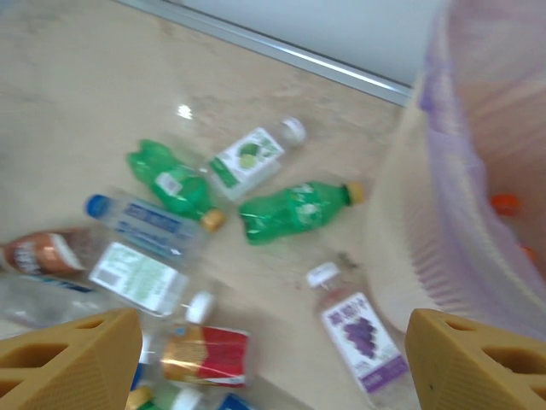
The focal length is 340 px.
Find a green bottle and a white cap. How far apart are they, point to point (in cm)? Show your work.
Green bottle: pixel (300, 208), depth ~ 40.9 cm
White cap: pixel (328, 269), depth ~ 39.8 cm
Difference across the image ~ 7.9 cm
Depth difference = 40.9 - 39.8 = 1.1 cm
Total distance = sqrt(difference across the image**2 + depth difference**2) = sqrt(7.9**2 + 1.1**2) = 8.0 cm
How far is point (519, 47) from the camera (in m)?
0.26
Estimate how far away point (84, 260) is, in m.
0.41
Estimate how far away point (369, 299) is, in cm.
41.7
